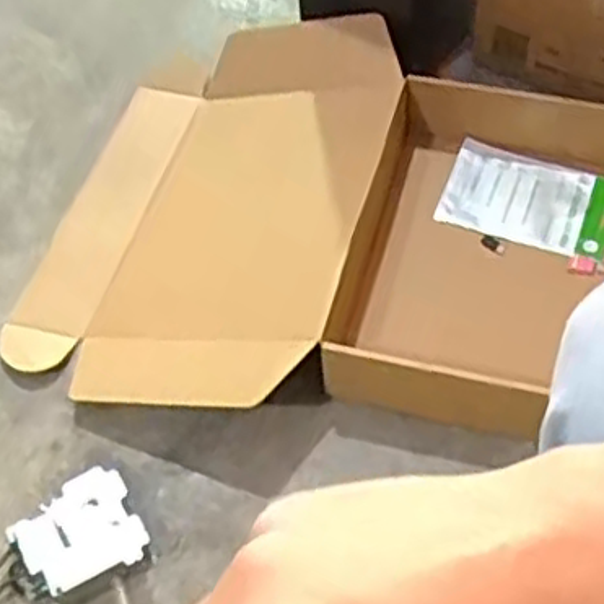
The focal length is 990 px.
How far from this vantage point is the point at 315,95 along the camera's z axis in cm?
109.5

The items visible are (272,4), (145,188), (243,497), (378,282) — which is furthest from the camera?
(272,4)

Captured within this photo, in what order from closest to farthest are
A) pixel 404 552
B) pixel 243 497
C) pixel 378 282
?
pixel 404 552 → pixel 243 497 → pixel 378 282

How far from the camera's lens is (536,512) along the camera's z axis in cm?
24.6

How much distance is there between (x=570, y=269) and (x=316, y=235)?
278mm

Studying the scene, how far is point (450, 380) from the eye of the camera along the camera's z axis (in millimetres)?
855

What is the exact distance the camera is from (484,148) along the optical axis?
111.2cm

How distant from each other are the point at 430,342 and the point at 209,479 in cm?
25.7

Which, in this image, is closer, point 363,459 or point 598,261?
point 363,459

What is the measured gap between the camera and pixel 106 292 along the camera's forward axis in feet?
3.421

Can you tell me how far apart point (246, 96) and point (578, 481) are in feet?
3.058

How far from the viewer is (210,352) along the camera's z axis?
90.7cm

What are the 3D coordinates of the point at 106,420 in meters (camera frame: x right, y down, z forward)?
(-0.178, 0.108, 0.918)

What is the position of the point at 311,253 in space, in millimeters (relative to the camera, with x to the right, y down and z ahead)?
(9, -46, 934)

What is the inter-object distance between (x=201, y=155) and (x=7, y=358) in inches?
12.07

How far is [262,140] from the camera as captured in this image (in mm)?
1086

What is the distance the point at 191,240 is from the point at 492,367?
1.140 feet

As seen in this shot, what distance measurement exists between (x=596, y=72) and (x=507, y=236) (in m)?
0.273

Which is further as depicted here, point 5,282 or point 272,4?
point 272,4

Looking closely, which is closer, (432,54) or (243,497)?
(243,497)

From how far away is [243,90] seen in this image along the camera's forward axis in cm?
117.6

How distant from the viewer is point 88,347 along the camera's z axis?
95.8 cm

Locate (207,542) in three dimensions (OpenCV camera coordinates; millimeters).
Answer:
(-80, 204, 857)
